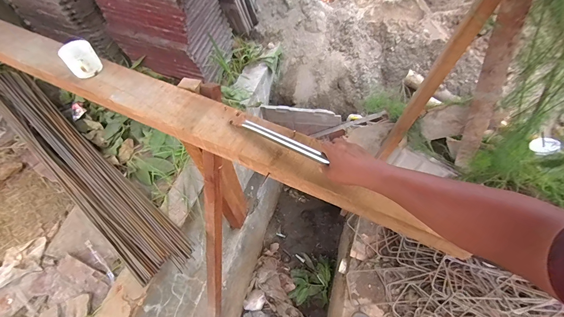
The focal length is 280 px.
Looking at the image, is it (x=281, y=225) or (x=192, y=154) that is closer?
(x=192, y=154)

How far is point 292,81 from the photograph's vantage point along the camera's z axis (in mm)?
1492

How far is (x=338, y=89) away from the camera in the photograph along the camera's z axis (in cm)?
140.5

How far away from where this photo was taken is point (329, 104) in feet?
4.677

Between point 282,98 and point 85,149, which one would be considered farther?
point 282,98

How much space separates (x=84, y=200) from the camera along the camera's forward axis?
1026 millimetres

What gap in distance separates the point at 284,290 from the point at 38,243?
1.243 m

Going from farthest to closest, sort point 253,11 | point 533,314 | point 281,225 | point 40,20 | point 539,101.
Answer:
point 281,225 > point 253,11 > point 40,20 > point 533,314 > point 539,101

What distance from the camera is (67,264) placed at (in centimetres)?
96.4

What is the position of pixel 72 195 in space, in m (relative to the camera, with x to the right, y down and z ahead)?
(-0.772, 0.135, 1.038)

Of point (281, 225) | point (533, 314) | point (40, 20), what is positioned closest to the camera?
point (533, 314)

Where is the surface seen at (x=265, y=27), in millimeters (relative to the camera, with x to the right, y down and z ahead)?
(-87, -690, 1491)

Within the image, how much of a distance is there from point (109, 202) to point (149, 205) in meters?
0.150

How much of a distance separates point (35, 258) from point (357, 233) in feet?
4.252

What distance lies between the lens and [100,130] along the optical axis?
1221mm

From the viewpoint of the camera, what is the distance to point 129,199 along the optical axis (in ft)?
3.370

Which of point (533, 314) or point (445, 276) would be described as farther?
point (445, 276)

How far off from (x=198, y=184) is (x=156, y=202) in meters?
0.169

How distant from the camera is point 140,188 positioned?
1.097m

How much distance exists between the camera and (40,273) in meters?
0.969

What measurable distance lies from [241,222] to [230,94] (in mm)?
633

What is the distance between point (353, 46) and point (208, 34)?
693 mm

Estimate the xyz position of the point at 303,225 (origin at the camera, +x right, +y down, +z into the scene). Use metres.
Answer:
(0.151, 0.463, 1.947)
